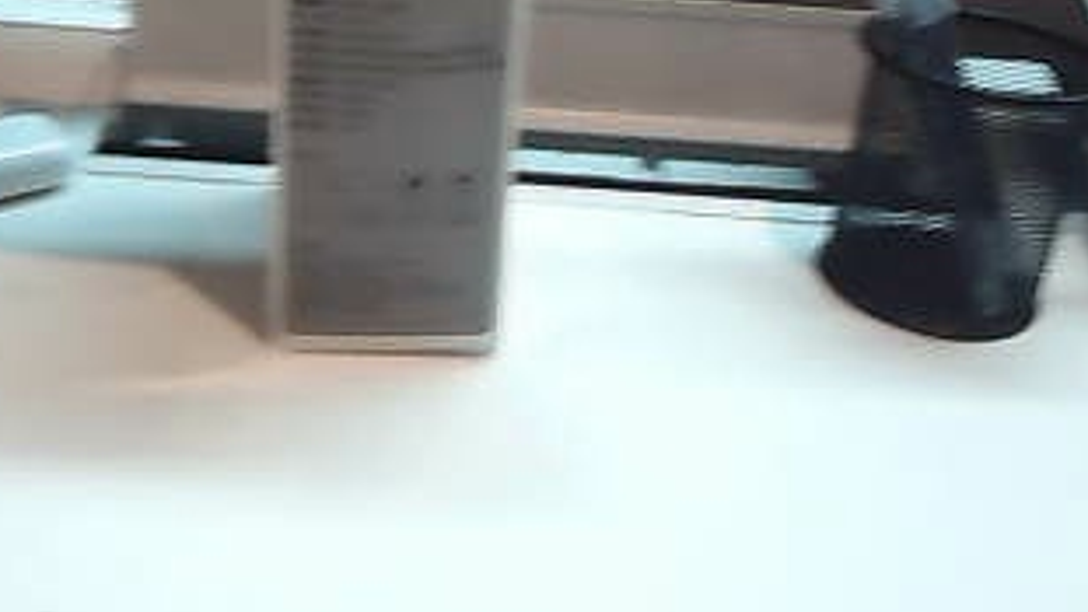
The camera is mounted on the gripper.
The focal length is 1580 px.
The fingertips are 9 inches off the tabletop.
